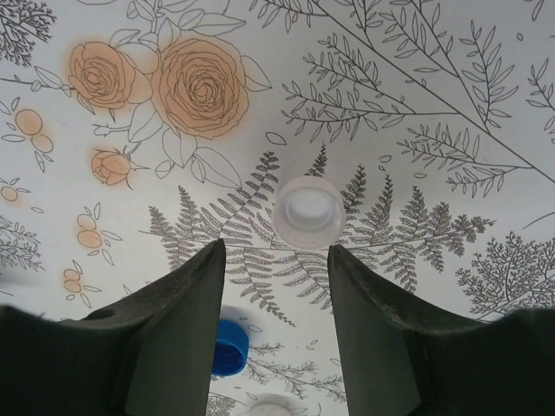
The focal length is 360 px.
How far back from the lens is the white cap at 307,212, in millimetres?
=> 162 mm or so.
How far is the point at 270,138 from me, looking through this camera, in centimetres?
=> Depth: 14.9 cm.
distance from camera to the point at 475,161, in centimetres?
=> Depth: 14.5 cm.
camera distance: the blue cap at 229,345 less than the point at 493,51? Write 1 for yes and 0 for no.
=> 0
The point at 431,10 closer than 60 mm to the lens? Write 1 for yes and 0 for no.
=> 0
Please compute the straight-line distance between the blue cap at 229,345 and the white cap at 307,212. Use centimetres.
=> ~9.5 cm
